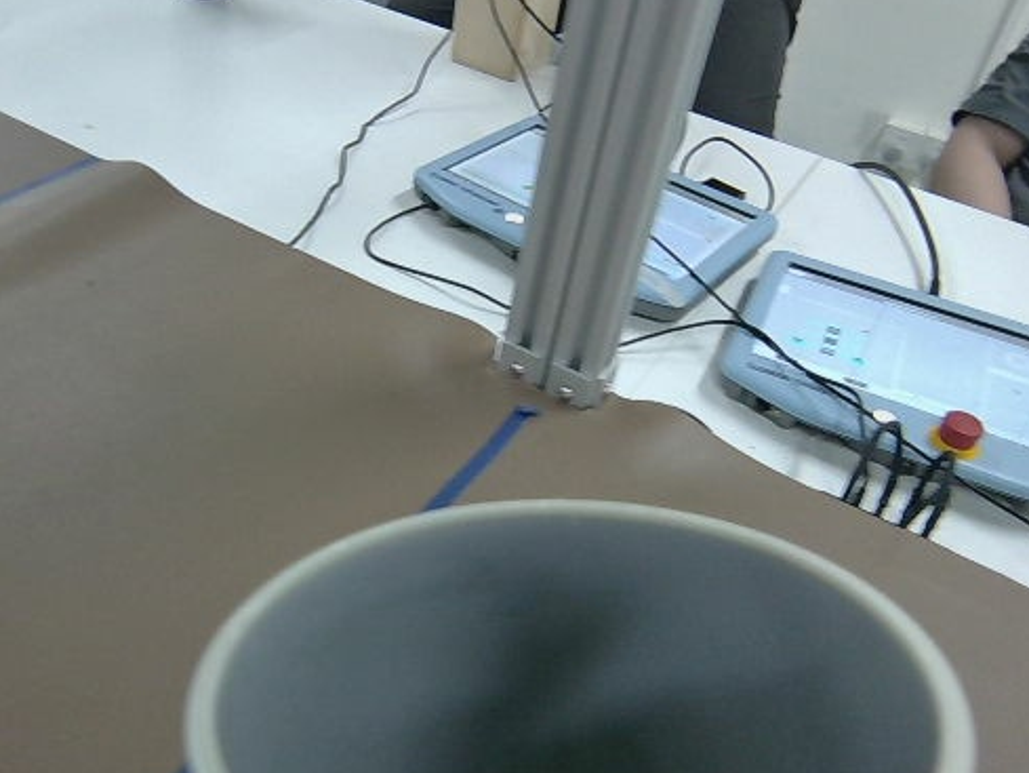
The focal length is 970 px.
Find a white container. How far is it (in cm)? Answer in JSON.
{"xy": [541, 698], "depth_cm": 14.4}
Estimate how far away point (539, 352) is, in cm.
56.0
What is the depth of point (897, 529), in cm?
52.4
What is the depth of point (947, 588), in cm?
49.6
